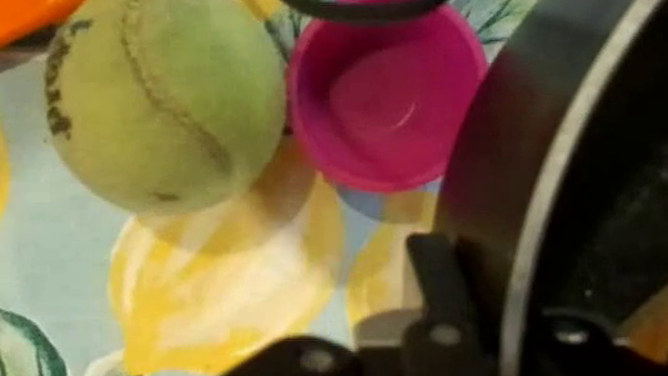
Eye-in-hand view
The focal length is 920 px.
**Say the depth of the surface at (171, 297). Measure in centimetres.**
That's 29.8 centimetres.

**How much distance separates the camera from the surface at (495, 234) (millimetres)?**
Approximately 138 millimetres.

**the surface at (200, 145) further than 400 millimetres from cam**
No

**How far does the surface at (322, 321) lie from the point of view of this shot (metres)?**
0.306 metres, roughly.

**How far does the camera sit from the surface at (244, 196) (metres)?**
Estimated at 0.296 metres.

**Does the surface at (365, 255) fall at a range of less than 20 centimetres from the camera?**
No

